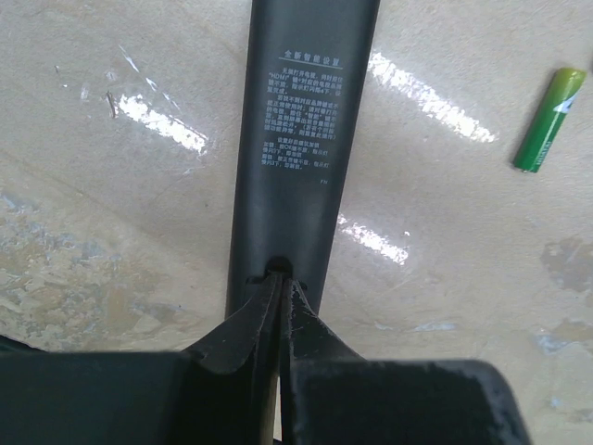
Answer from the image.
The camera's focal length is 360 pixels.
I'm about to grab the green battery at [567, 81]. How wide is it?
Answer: Measured across, the green battery at [567, 81] comes to 1.1 centimetres.
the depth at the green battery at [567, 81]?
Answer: Seen from the camera, the green battery at [567, 81] lies at a depth of 14.5 centimetres.
